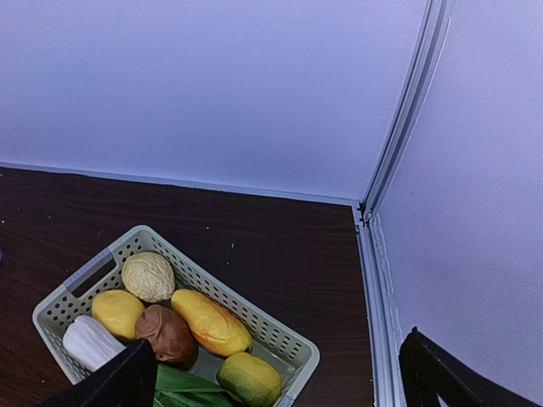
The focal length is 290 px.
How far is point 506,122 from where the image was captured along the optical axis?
0.728 ft

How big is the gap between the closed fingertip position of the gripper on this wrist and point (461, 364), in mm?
61

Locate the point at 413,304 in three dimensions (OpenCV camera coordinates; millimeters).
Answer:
(205, 154, 377)

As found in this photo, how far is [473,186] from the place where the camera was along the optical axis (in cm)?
27.8

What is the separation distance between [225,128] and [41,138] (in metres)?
0.480

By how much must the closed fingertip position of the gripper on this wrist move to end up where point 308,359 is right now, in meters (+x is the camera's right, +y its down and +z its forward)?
(0.034, 0.116, 0.187)

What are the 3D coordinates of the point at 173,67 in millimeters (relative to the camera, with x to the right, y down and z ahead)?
(-173, -228, 431)

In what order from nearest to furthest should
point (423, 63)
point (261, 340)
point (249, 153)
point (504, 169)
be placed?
1. point (504, 169)
2. point (261, 340)
3. point (423, 63)
4. point (249, 153)

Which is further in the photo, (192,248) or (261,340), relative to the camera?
(192,248)

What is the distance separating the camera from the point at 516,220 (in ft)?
0.670

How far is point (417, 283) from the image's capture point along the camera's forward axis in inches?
14.98

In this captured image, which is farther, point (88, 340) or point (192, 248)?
point (192, 248)

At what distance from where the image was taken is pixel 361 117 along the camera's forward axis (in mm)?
473

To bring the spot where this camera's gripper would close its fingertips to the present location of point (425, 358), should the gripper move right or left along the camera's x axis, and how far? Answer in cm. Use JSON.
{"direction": "right", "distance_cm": 4.6}

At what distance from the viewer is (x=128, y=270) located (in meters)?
0.338

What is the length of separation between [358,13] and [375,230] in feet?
1.297

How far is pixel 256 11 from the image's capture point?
0.368 m

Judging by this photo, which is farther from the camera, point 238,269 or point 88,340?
point 238,269

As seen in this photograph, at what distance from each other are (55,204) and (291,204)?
50.0 centimetres

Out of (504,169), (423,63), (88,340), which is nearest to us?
(504,169)

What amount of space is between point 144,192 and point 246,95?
28.0cm

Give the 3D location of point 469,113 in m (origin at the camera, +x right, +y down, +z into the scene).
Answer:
(0.240, -0.109, 0.289)

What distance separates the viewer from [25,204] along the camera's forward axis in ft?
1.550

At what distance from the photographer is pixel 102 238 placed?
17.54 inches

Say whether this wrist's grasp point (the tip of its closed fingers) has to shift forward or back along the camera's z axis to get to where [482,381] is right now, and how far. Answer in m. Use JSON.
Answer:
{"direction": "back", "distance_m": 0.040}

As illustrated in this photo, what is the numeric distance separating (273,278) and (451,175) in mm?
297

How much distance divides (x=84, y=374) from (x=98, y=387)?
1.018 feet
